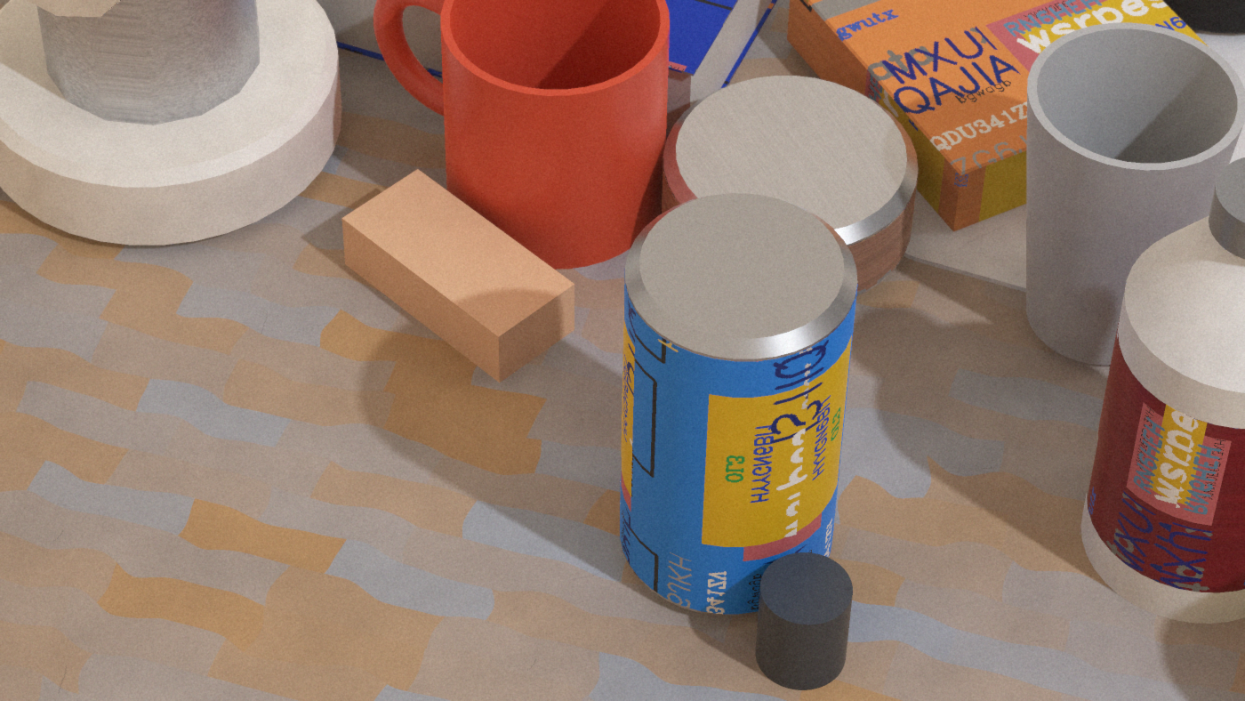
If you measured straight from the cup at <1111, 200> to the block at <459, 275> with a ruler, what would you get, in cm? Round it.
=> roughly 21 cm
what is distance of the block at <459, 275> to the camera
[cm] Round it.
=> roughly 102 cm
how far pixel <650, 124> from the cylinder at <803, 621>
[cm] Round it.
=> roughly 20 cm
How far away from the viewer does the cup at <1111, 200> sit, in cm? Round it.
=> roughly 96 cm
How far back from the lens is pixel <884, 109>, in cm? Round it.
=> roughly 105 cm
